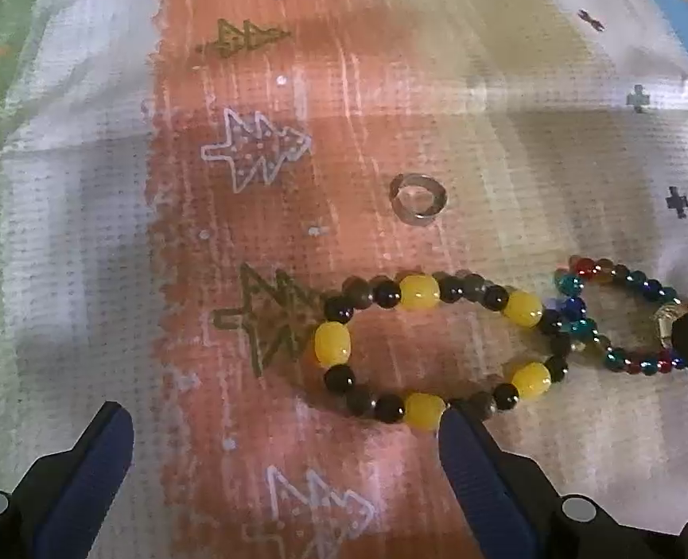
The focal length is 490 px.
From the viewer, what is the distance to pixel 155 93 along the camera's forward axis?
182mm

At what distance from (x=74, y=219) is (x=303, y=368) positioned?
0.101 metres

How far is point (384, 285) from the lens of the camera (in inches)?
6.63

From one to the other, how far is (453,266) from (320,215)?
52mm

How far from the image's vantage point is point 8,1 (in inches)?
7.94

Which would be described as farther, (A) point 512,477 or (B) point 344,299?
(B) point 344,299

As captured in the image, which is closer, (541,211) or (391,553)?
(391,553)

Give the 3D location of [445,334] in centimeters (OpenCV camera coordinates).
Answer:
(3.6, 1.9, 16.7)

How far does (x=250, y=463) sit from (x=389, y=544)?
5.3 centimetres

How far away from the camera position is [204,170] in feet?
0.574

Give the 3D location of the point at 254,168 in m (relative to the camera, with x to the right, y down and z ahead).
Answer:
(-0.033, -0.042, 0.178)

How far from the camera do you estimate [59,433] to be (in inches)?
5.43

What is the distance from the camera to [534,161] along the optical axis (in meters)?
0.192

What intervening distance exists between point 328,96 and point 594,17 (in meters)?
0.173

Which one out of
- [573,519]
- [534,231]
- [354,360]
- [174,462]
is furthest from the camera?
[534,231]

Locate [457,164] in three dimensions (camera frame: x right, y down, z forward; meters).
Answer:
(0.046, -0.046, 0.188)

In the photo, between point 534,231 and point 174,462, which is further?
point 534,231

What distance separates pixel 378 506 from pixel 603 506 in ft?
0.293

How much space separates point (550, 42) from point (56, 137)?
0.236m

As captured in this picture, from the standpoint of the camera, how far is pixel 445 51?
0.204m

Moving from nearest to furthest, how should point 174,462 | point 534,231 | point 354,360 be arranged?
point 174,462, point 354,360, point 534,231

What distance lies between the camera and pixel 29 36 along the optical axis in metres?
0.193

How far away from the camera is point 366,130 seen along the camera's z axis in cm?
18.9
